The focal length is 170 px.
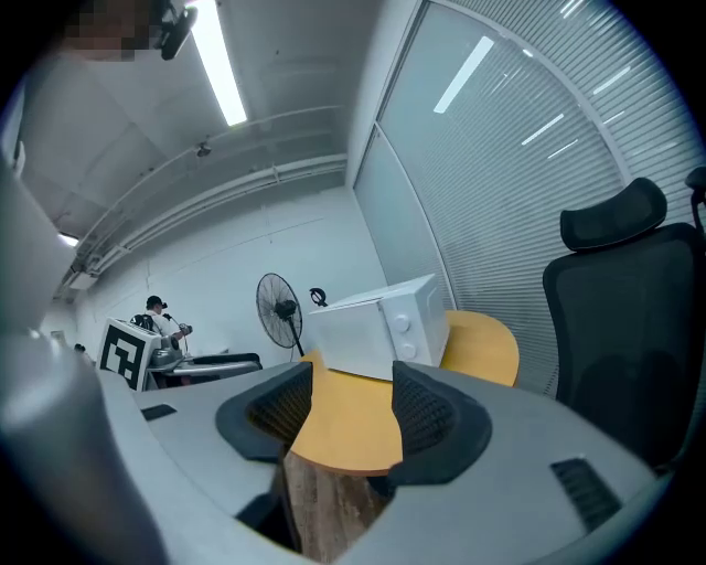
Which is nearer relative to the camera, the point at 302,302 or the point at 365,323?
the point at 365,323

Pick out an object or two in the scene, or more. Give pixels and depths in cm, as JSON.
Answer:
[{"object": "microwave", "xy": [381, 327], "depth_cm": 43.1}, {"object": "fan", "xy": [278, 310], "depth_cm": 160.2}]

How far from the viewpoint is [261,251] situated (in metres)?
2.240

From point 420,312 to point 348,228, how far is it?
223.0 centimetres

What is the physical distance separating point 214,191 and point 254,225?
751 mm

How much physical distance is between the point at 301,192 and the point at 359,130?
131.4 centimetres

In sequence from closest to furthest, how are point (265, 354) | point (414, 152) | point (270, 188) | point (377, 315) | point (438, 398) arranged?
1. point (438, 398)
2. point (377, 315)
3. point (414, 152)
4. point (265, 354)
5. point (270, 188)

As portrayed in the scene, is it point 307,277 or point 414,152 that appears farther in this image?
point 307,277

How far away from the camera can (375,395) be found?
404 millimetres

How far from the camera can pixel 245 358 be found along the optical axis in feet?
0.704

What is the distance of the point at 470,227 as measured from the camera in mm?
810

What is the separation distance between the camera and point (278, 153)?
6.912ft

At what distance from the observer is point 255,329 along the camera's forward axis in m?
2.070

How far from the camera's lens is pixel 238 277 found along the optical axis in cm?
213.8

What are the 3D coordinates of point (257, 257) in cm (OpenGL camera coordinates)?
(-131.6, 30.9, -221.7)

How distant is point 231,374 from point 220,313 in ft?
8.488

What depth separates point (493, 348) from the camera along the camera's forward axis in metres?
0.392

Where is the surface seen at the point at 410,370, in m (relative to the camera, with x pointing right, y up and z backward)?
(0.037, -0.055, -0.090)
